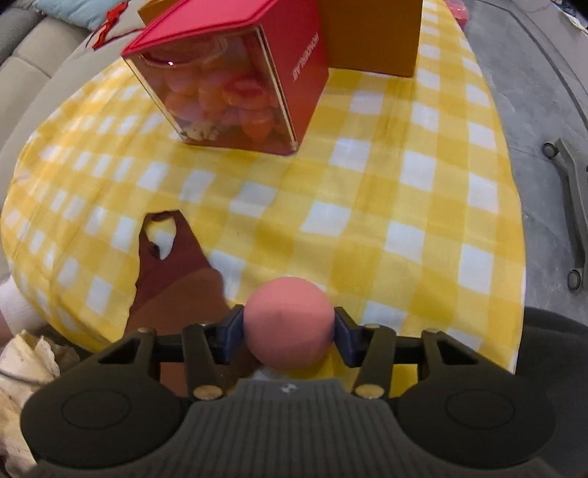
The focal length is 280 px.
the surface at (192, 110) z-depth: 18cm
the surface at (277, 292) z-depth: 13cm
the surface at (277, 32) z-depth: 12cm
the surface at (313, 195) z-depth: 19cm
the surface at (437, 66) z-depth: 21cm
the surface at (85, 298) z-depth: 20cm
